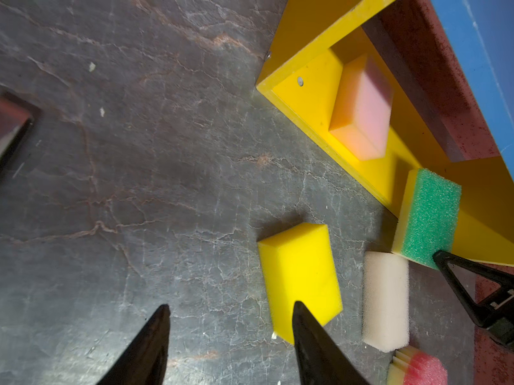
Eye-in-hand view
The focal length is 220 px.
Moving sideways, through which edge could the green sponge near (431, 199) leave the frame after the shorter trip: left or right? right
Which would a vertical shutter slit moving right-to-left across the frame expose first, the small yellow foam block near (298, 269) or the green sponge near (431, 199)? the green sponge
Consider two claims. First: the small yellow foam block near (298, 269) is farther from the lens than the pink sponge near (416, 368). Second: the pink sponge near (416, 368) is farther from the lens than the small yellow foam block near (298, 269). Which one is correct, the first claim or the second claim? the second claim
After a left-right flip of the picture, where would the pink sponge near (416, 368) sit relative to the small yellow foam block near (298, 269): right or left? left
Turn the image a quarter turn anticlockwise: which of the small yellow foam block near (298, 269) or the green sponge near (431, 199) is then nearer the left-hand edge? the green sponge
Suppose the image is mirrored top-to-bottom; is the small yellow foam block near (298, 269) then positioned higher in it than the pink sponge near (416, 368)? no
